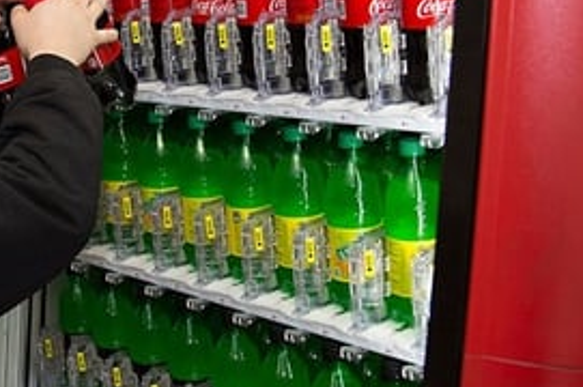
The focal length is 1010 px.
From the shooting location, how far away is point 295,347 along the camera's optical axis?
2138 mm

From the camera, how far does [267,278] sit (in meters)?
1.91

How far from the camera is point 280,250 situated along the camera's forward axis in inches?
73.8

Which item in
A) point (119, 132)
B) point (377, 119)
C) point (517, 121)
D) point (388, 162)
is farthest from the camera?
point (119, 132)

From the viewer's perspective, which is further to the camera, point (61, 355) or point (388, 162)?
point (61, 355)

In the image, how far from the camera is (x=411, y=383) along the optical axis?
6.54ft

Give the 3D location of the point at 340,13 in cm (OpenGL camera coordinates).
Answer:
(8, 30, -172)

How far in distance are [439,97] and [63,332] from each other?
1.17 m

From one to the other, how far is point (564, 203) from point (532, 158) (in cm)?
6

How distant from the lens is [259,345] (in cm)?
220

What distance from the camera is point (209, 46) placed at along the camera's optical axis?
1.87m

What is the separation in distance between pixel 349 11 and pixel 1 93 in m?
0.66

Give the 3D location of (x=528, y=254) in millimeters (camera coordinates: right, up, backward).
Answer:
(273, -71, -1227)

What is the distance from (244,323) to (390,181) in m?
0.46

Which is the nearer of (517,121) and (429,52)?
(517,121)

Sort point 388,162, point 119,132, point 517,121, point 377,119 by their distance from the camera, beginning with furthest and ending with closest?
point 119,132, point 388,162, point 377,119, point 517,121

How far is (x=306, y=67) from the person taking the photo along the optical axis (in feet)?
5.85

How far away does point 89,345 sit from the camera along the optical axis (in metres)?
2.26

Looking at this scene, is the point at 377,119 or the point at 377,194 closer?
the point at 377,119

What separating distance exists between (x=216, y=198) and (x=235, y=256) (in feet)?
0.42

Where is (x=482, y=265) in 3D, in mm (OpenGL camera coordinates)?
(223, -84, -1231)

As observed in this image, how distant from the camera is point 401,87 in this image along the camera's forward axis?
164cm

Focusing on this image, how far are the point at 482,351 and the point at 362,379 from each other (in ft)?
2.74
